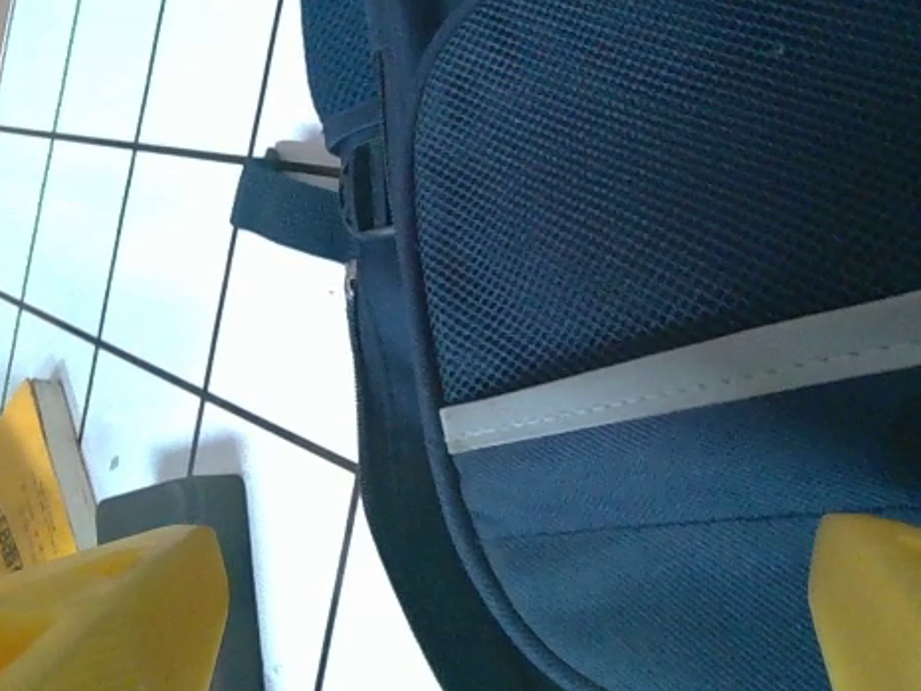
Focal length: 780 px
(1) If the gripper ignored the item closer to the image's bottom edge, which of the book at pixel <18, 511> or the black buckle at pixel <363, 181> would it pick?
1) the book
2) the black buckle
Solution: 2)
(2) Which side of the image centre has room free of the book at pixel <18, 511>, left or right?
1) right
2) left
Solution: 1)
(3) If the black buckle at pixel <363, 181> is struck on the side facing toward the book at pixel <18, 511>, which way does it get knocked from the camera's view, left or right?
1) right
2) left
Solution: 1)
